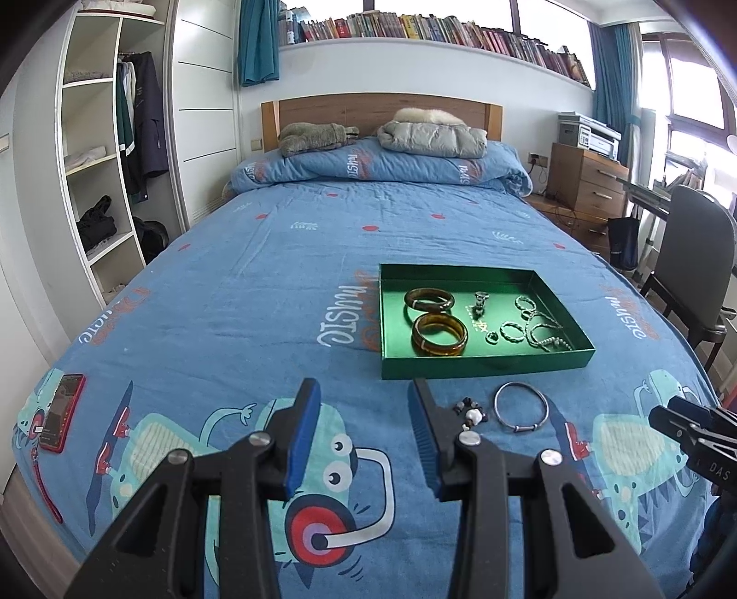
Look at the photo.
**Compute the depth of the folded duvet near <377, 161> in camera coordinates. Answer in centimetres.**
120.8

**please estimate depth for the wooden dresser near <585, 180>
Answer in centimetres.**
122.8

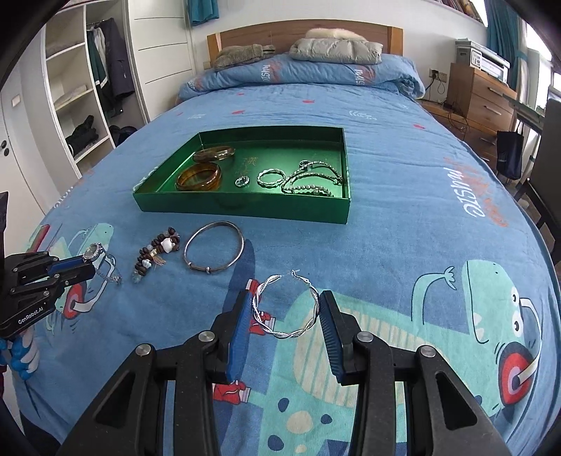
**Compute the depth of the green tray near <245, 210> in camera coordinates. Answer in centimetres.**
24.3

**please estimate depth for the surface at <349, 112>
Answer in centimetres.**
55.7

